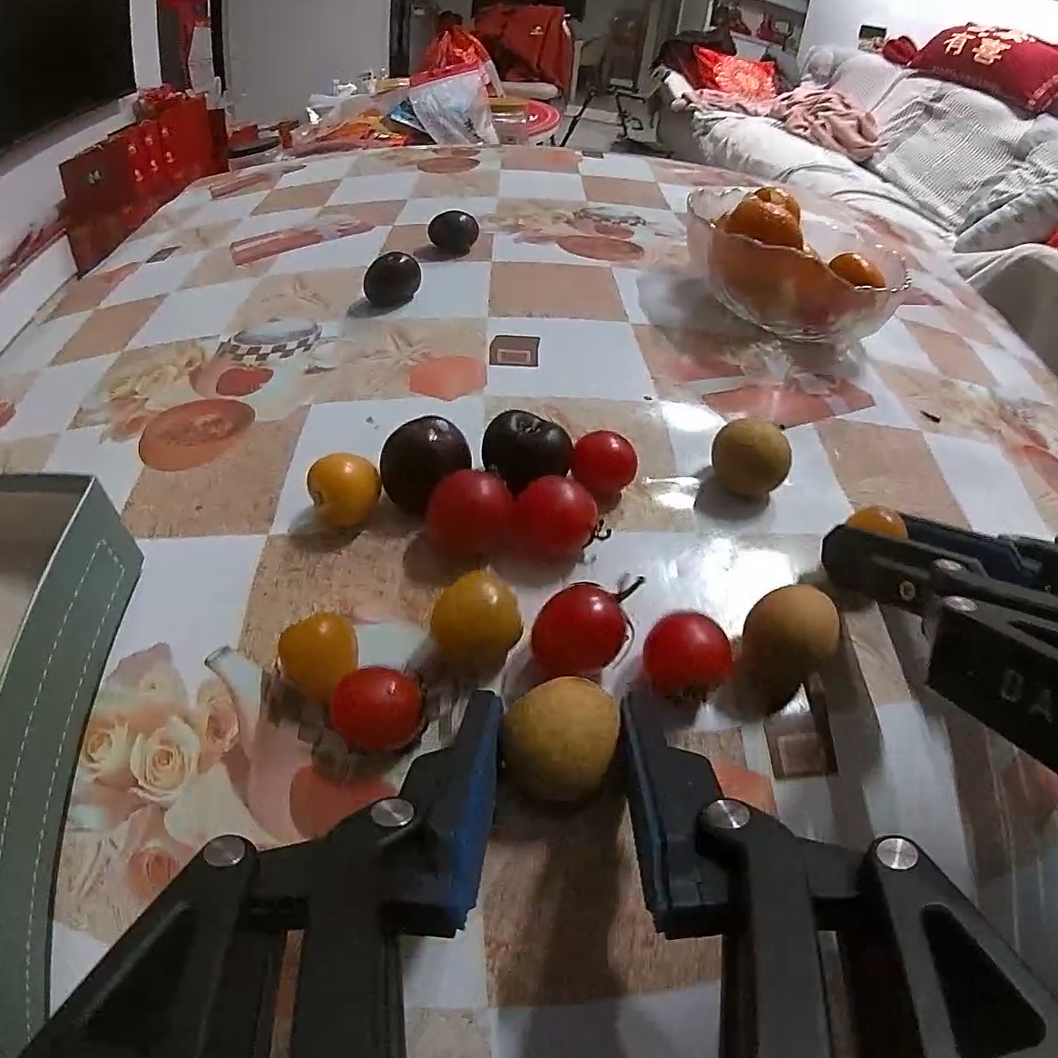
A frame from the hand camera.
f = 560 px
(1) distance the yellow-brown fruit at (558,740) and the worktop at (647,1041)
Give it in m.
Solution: approx 0.073 m
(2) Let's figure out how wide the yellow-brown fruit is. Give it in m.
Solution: Something like 0.023 m.
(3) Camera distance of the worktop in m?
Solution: I'd estimate 0.087 m.
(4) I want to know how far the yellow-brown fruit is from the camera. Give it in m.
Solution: About 0.104 m.
